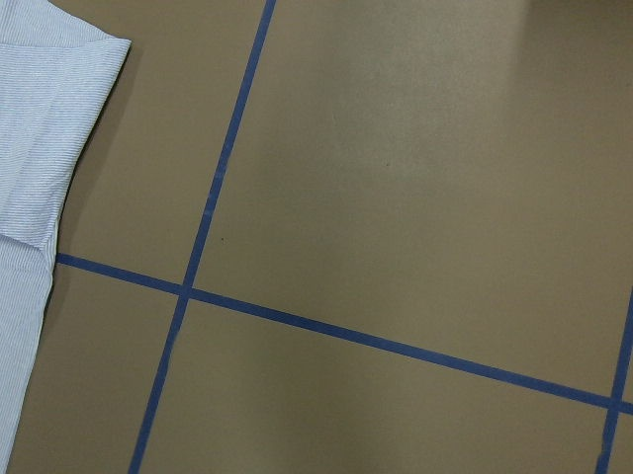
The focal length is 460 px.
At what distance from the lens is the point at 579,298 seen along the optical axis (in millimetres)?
413

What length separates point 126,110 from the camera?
0.46 m

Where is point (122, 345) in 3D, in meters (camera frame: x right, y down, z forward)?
(-0.185, 0.104, 0.432)

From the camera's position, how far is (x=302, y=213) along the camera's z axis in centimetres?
43.7

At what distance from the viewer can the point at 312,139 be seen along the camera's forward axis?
1.458 feet

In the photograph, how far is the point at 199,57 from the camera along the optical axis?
0.46 metres

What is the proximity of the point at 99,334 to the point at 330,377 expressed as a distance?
223 mm

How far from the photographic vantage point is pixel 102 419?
42.5cm

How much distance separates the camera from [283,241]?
0.43 metres

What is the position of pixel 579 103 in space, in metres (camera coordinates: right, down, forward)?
(0.248, -0.126, 0.433)

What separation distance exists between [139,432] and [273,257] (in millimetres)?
203

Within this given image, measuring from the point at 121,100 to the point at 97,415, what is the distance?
307 millimetres

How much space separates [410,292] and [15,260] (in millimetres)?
383

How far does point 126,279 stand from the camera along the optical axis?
43.9cm

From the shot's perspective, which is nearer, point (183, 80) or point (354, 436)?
point (354, 436)

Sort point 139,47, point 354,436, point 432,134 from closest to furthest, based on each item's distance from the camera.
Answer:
1. point 354,436
2. point 432,134
3. point 139,47

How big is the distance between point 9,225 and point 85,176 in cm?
8.4

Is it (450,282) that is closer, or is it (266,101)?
(450,282)

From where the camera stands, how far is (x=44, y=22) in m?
0.47

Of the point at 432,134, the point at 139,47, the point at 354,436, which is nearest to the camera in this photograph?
the point at 354,436

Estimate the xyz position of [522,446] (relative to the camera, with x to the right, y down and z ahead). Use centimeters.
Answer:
(18.1, 18.7, 40.2)

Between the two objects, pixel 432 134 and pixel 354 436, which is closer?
pixel 354 436

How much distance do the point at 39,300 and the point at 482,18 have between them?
20.13 inches
